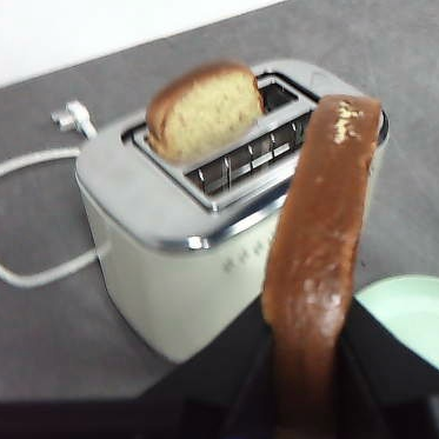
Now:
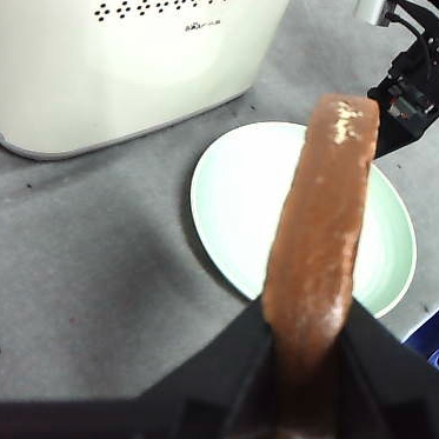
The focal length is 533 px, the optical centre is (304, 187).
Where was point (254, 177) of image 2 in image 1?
hidden
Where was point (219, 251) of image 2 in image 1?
hidden
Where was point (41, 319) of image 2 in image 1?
out of view
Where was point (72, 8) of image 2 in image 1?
[206, 272]
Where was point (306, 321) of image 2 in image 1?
moved
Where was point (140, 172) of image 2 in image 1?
hidden
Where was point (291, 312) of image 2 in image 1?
moved
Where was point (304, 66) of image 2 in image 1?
[403, 207]
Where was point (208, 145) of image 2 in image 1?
hidden
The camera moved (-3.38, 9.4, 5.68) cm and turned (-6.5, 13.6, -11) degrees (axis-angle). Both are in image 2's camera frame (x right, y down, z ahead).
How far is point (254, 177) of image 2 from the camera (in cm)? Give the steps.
In image 1: hidden, so can't triangulate
Depth by eye: about 46.2 cm
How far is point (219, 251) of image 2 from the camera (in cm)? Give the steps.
In image 1: hidden, so can't triangulate
Depth by eye: about 39.8 cm
